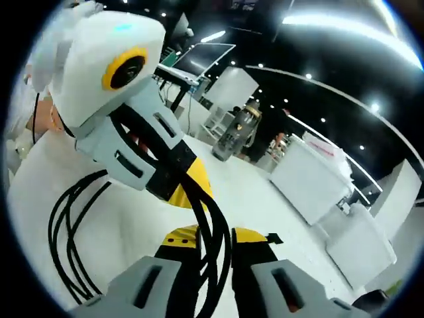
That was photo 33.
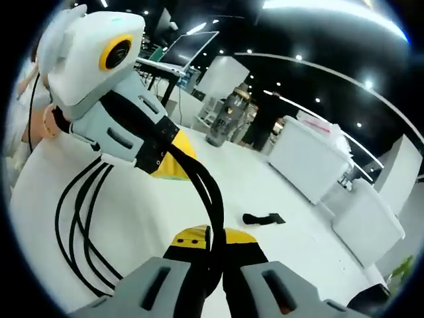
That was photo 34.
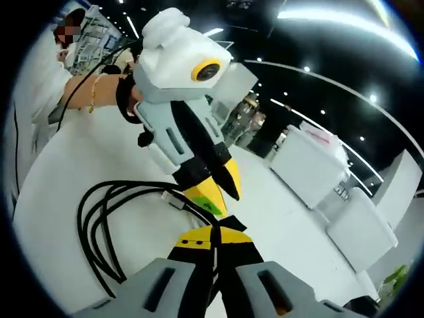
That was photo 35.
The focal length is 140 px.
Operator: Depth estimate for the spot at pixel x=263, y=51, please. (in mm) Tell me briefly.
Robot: Roughly 2792 millimeters from the viewpoint.
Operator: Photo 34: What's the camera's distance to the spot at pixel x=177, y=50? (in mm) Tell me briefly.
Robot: 518 millimeters or so.
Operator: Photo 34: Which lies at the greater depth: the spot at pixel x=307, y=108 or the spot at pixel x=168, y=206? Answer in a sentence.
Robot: The spot at pixel x=307, y=108 is more distant.
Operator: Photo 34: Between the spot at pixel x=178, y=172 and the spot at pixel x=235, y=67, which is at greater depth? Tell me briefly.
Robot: Probably the spot at pixel x=235, y=67.
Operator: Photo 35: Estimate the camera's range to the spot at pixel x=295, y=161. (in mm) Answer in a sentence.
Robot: The depth is 643 millimeters.
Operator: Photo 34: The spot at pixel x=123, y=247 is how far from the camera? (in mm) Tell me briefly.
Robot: Roughly 90 millimeters from the viewpoint.
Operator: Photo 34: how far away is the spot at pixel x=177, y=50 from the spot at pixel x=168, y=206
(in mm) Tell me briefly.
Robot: Somewhere around 707 millimeters.
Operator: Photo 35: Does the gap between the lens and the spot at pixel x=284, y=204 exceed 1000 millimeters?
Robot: no
